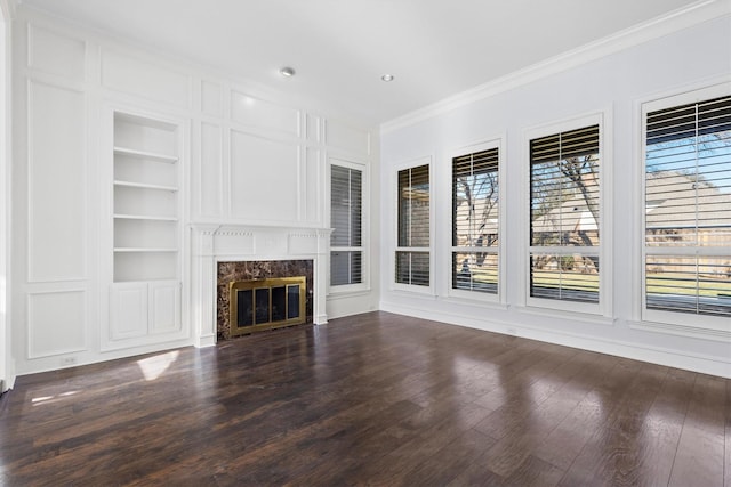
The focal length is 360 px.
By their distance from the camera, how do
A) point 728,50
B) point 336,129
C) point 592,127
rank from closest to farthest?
point 728,50
point 592,127
point 336,129

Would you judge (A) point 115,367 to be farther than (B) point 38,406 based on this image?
Yes

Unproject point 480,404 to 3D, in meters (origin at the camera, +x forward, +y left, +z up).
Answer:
(2.52, -0.80, -1.12)

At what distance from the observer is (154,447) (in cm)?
200

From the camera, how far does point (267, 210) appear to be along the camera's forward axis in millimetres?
4730

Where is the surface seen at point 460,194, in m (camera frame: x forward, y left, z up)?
(5.04, -1.33, 0.68)

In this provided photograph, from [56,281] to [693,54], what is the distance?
6.00m

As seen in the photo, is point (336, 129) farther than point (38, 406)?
Yes

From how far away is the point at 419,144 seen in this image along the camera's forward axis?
5.55 m

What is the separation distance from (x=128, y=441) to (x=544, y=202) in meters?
4.29

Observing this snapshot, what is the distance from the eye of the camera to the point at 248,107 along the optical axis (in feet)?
14.9

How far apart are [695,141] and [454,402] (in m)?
3.08

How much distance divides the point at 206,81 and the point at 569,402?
15.5ft

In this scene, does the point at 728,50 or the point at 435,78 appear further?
the point at 435,78

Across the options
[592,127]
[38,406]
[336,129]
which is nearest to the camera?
[38,406]

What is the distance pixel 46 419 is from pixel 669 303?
195 inches

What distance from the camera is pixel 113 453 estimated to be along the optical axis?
6.39 feet

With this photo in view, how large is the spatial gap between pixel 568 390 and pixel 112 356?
4096mm

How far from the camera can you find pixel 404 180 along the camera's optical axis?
5809 millimetres

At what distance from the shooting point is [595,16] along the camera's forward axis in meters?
3.25

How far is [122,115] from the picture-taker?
366cm

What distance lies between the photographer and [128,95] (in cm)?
364

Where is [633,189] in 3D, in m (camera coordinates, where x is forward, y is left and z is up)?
(3.46, -2.56, 0.51)
